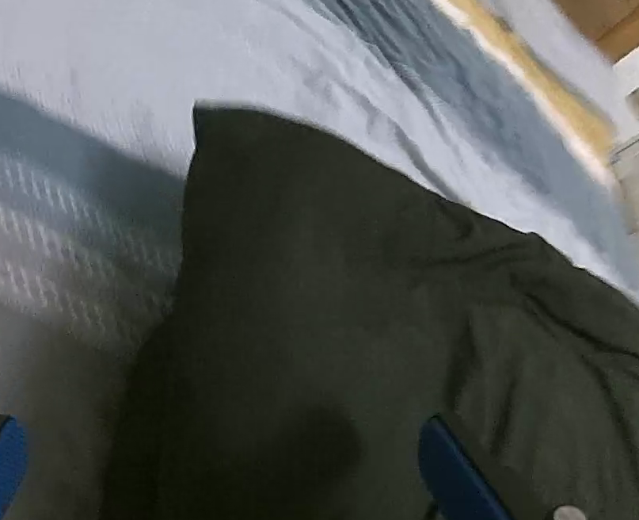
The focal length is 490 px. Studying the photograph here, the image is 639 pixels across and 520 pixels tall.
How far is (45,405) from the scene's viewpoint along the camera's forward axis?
0.18m

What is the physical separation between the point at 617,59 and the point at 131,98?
1710 mm

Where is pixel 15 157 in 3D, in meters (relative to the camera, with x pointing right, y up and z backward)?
(-0.159, 0.057, -0.219)

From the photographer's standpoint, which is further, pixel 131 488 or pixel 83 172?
pixel 83 172

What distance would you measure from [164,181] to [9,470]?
0.707 feet

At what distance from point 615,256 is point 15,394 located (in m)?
1.04

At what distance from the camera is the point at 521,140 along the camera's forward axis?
28.43 inches

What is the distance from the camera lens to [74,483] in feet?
0.50

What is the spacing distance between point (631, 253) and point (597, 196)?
200 mm

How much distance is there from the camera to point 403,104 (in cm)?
50.5

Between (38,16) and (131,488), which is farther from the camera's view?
(38,16)

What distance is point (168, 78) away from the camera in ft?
1.03

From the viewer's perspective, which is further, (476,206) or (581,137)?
(581,137)

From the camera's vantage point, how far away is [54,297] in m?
0.21

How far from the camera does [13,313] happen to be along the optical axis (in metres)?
0.19

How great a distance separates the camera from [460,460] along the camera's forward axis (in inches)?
3.80

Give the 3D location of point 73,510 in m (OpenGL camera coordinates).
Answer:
(-0.087, -0.094, -0.146)

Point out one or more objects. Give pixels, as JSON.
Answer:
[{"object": "large black garment", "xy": [349, 377]}]
